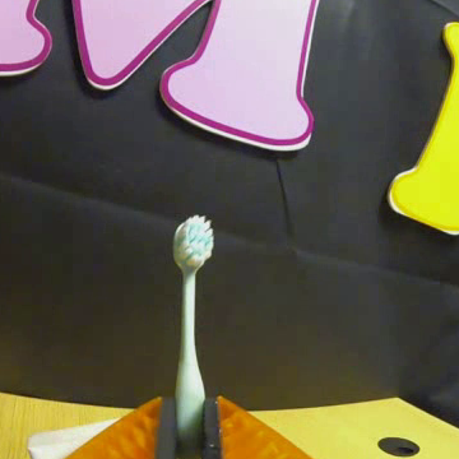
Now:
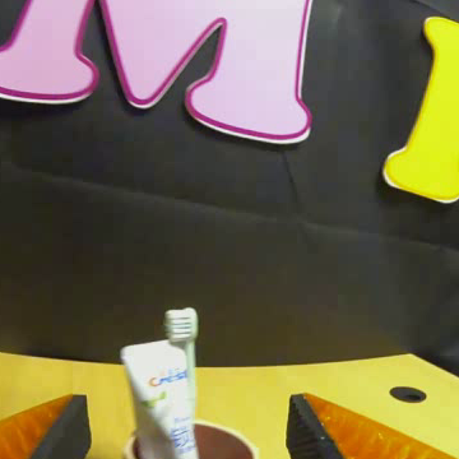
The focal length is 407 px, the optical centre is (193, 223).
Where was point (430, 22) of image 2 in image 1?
[450, 28]
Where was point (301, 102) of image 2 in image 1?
[303, 102]
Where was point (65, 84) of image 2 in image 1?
[10, 53]
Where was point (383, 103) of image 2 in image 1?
[394, 114]
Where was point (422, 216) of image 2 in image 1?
[428, 247]
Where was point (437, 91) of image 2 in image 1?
[454, 106]
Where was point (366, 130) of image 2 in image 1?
[374, 143]
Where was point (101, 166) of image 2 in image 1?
[43, 160]
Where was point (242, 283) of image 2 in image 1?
[212, 320]
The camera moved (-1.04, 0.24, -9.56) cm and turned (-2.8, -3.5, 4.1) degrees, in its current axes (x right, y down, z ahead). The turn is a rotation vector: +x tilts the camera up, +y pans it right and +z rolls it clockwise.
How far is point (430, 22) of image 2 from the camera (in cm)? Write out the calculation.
In image 1: (450, 28)
Lens distortion: too large to triangulate
Estimated depth ≈ 46.6 cm
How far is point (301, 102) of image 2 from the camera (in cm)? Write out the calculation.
In image 1: (303, 102)
Lens distortion: too large to triangulate
Estimated depth ≈ 44.3 cm
